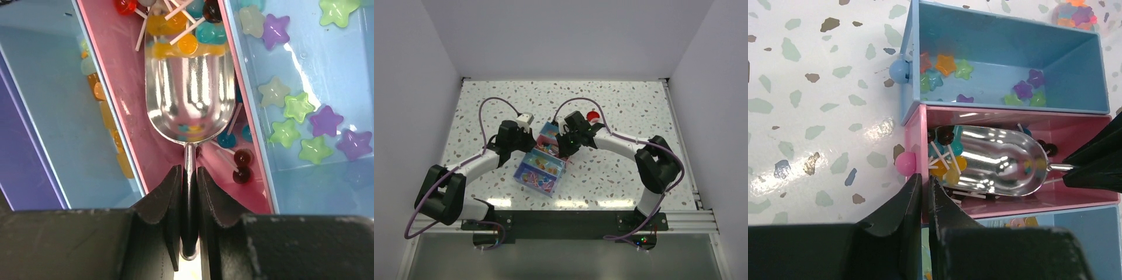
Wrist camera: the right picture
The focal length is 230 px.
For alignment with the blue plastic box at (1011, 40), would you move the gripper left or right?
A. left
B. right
B

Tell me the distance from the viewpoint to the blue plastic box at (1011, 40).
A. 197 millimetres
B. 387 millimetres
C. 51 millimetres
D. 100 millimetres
A

